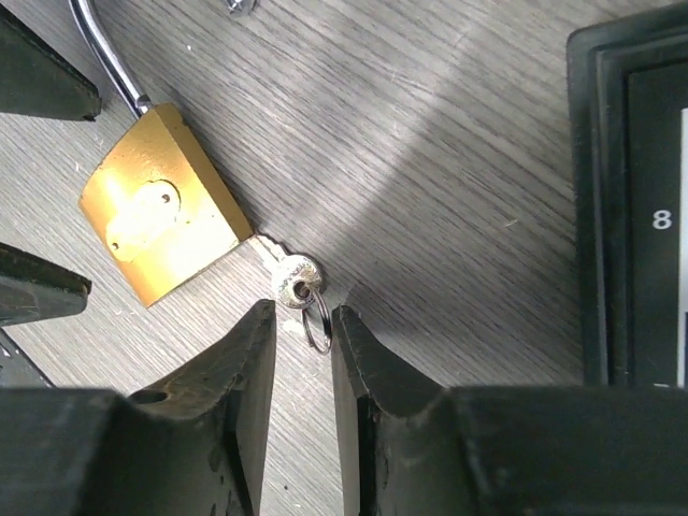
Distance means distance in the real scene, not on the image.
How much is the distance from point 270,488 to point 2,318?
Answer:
~144 millimeters
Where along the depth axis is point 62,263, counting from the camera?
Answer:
~224 millimeters
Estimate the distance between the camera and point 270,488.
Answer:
~213 millimeters
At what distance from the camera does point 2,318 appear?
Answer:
~117 millimeters
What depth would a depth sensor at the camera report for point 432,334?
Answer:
~139 millimeters
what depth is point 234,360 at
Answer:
~93 millimeters
